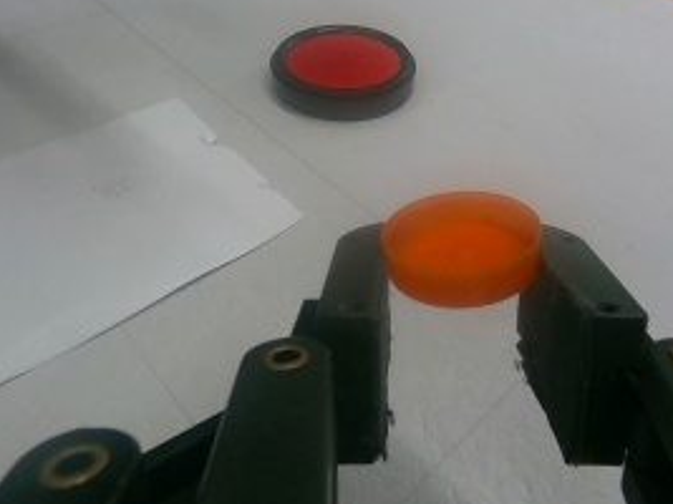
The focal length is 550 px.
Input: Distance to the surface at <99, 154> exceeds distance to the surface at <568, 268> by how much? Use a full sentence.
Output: From the viewpoint, the surface at <99, 154> is farther than the surface at <568, 268> by approximately 15.3 centimetres.
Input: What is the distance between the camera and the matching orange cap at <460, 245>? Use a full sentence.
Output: The distance between the camera and the matching orange cap at <460, 245> comes out to 10.3 centimetres.
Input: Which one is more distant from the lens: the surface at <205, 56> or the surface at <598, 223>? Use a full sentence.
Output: Between the surface at <598, 223> and the surface at <205, 56>, the one that lies farther from the camera is the surface at <205, 56>.
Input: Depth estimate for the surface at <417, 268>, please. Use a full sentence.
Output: The scene depth at the surface at <417, 268> is 9.4 centimetres.
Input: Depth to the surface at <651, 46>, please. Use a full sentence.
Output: In camera coordinates, the surface at <651, 46> has a depth of 29.4 centimetres.
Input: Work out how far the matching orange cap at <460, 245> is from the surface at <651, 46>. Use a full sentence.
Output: The distance from the matching orange cap at <460, 245> to the surface at <651, 46> is 27.5 centimetres.
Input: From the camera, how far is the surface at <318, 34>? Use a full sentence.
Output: The depth of the surface at <318, 34> is 27.9 centimetres.
